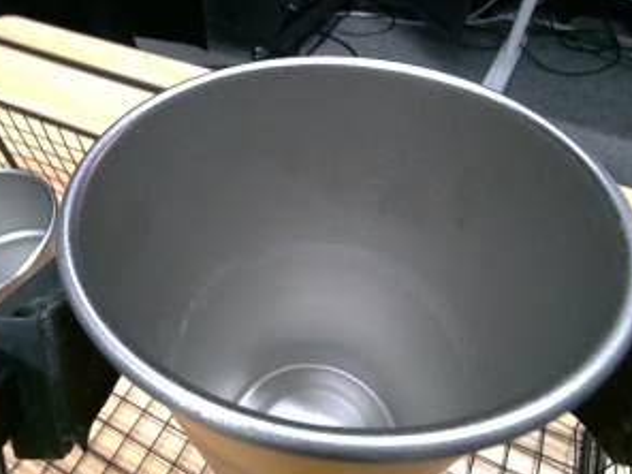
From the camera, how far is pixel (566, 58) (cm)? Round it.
160 cm

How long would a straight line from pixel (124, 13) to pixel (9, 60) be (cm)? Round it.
112 cm

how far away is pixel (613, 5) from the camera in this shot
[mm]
1664 mm

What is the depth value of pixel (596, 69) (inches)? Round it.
62 in

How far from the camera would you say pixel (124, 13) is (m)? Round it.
1.36 m

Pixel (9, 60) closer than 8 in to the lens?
no

